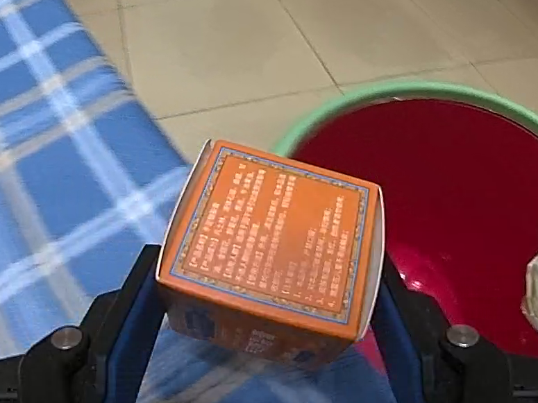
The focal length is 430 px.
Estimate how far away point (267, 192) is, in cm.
10.4
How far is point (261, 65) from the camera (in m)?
1.119
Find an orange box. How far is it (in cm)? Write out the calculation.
Position in the image: (269, 267)
Endpoints: (168, 227), (378, 287)
Apparent span = √((378 - 168)² + (287 - 227)²) = 218 px
True span ≈ 5.1 cm
Distance = focal length · true span / apparent span = 430 · 5.1 / 218 = 10.1 cm
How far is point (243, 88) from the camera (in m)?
1.056
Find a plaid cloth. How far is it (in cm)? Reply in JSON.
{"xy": [18, 176], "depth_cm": 18.9}
